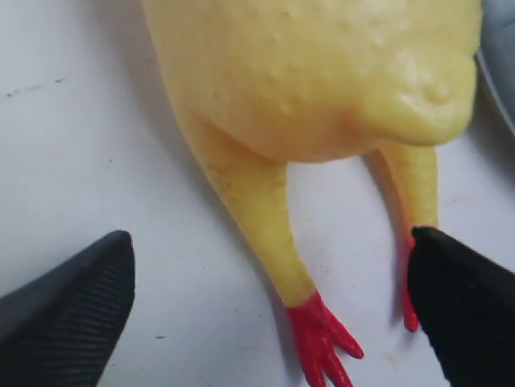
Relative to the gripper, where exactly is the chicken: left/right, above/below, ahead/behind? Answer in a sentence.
Move the gripper 0.2 cm right, 6.0 cm up and 1.8 cm back.

